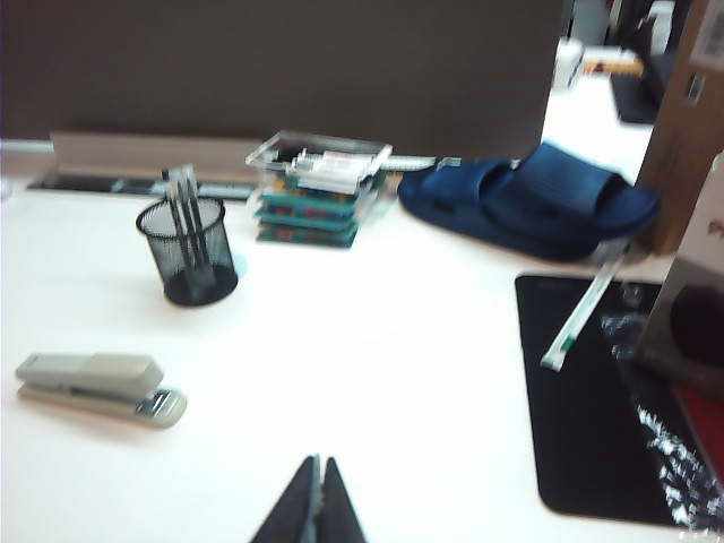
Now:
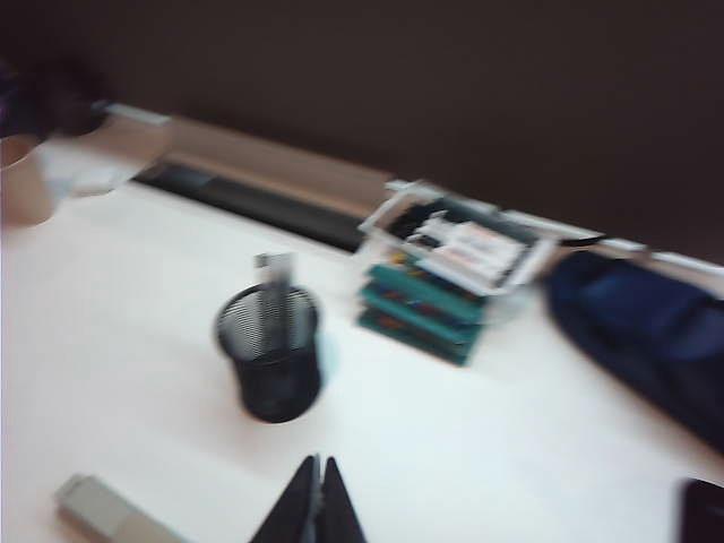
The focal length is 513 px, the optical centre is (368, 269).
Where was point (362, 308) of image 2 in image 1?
[261, 229]
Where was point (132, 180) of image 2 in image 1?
[29, 188]
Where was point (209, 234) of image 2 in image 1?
[112, 211]
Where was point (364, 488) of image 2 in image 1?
[285, 329]
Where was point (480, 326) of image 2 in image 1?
[356, 220]
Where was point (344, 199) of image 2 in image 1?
[229, 172]
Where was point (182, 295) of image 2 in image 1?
[96, 251]
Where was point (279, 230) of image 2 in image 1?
hidden
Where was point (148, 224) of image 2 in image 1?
[51, 214]
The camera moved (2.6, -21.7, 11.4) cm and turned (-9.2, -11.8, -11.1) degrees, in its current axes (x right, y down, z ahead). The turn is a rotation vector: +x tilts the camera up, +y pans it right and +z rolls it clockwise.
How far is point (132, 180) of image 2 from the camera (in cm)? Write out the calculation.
In image 1: (29, 188)
Lens distortion: small
With the camera's turn undone = (29, 188) rotated by (9.2, 11.8, 11.1) degrees = (180, 62)
Shift in y = 62 - 180 = -118 px
Pixels from centre = 62 - 269 = -207 px
Depth = (focal length * move down - pixels from centre * move ahead) / shift = (513 * (-21.7) - (-207) * 11.4) / (-118) = (-11132.1 - (-2359.8)) / (-118) = -8772.3 / (-118) = 74.3 cm
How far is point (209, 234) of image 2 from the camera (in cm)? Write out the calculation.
In image 1: (112, 211)
Lens distortion: small
With the camera's turn undone = (112, 211) rotated by (9.2, 11.8, 11.1) degrees = (249, 96)
Shift in y = 96 - 234 = -138 px
Pixels from centre = 96 - 269 = -173 px
Depth = (focal length * move down - pixels from centre * move ahead) / shift = (513 * (-21.7) - (-173) * 11.4) / (-138) = (-11132.1 - (-1972.2)) / (-138) = -9159.9 / (-138) = 66.4 cm
